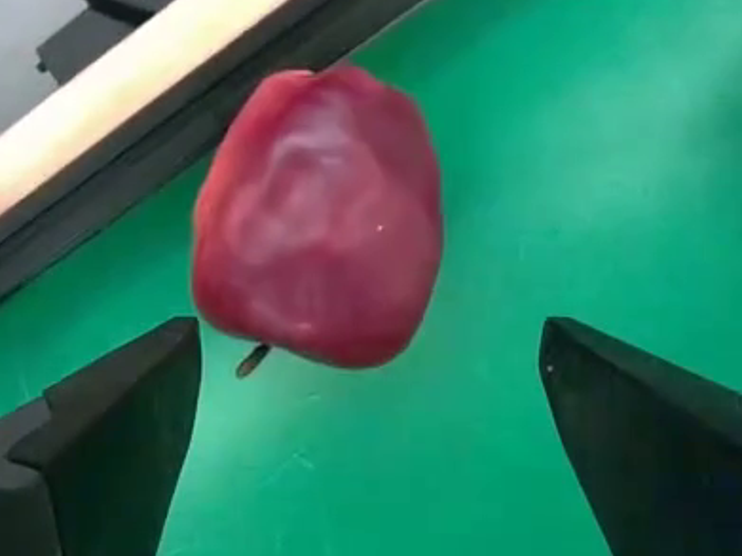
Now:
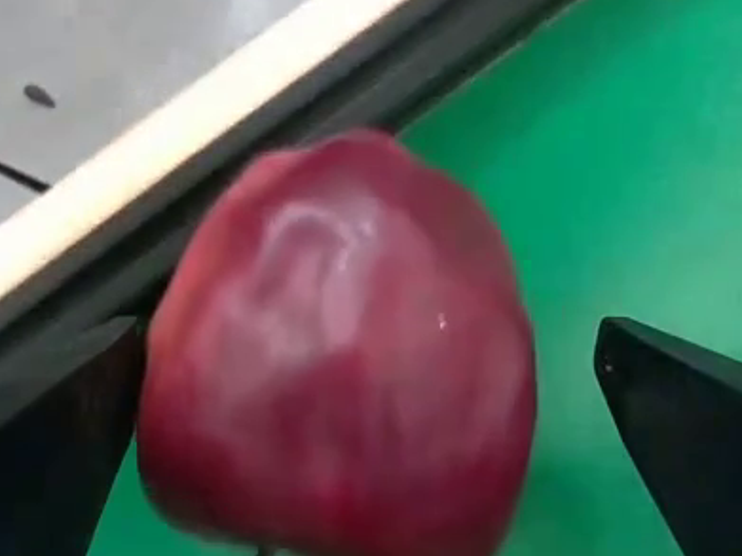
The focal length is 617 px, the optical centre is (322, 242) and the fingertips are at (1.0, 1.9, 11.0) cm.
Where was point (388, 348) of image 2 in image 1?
[345, 243]
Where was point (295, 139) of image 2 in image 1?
[287, 51]
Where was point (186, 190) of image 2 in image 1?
[208, 88]
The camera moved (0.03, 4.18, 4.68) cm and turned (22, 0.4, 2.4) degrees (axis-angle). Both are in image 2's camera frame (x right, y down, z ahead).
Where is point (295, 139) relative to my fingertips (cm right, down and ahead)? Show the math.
Same point in image 1: (287, 51)
Lens distortion: small
With the camera's turn undone = (287, 51) rotated by (-22, -0.4, -2.4) degrees = (281, 295)
Shift in y = 295 - 139 = 156 px
Pixels from centre = 295 - 242 = 53 px
Depth = (focal length · move down - pixels from centre · move ahead) / shift = (617 · 4.18 - 53 · 4.68) / 156 = (2579.06 - 248.04) / 156 = 2331.02 / 156 = 14.9 cm
Right of the camera = (x - centre x) · depth / focal length = (295 - 322) · 14.9 / 617 = -0.7 cm
Down from the camera = (y - centre y) · depth / focal length = (139 - 242) · 14.9 / 617 = -2.5 cm
Offset = (right, down, depth) - fingertips = (-0.7, -2.5, 14.9) - (1.0, 1.9, 11.0) = (-1.7, -4.4, 3.9) cm
Is that point where the fingertips would close? no
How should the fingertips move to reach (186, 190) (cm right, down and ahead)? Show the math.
Same point in image 1: (208, 88)
Lens distortion: small
With the camera's turn undone = (208, 88) rotated by (-22, -0.4, -2.4) degrees = (204, 333)
Shift in y = 333 - 190 = 143 px
Pixels from centre = 333 - 242 = 91 px
Depth = (focal length · move down - pixels from centre · move ahead) / shift = (617 · 4.18 - 91 · 4.68) / 143 = (2579.06 - 425.88) / 143 = 2153.18 / 143 = 15.1 cm
Right of the camera = (x - centre x) · depth / focal length = (186 - 322) · 15.1 / 617 = -3.3 cm
Down from the camera = (y - centre y) · depth / focal length = (190 - 242) · 15.1 / 617 = -1.3 cm
Offset = (right, down, depth) - fingertips = (-3.3, -1.3, 15.1) - (1.0, 1.9, 11.0) = (-4.3, -3.2, 4.1) cm
Is that point where the fingertips would close? no
